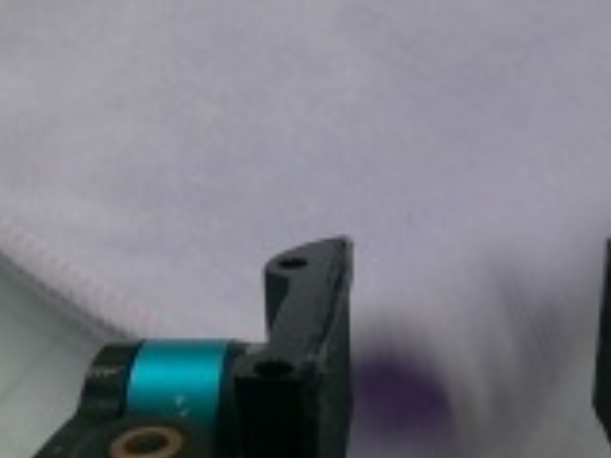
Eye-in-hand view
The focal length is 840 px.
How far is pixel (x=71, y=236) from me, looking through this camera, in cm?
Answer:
Around 17.6 cm.
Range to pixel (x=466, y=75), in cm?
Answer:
20.6 cm.
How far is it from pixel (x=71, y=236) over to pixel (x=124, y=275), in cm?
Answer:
Around 1.5 cm, point to point.
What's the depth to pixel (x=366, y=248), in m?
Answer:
0.174 m from the camera.
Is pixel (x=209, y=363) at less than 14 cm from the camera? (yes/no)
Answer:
yes
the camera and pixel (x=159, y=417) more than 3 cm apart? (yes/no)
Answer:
yes
